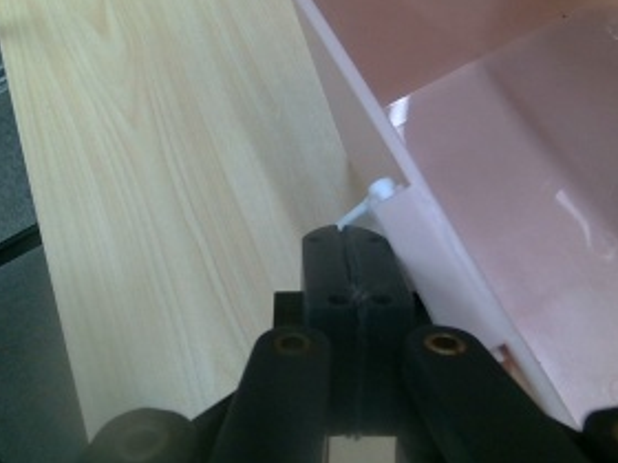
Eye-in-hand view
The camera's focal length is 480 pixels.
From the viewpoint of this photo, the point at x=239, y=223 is 24 centimeters away.
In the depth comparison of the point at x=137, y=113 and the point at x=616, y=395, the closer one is the point at x=616, y=395.
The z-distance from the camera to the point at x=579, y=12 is 23 centimeters.
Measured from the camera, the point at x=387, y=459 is 19 centimeters away.
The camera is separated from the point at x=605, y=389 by 18 centimeters.
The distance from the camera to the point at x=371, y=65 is 21 centimeters.
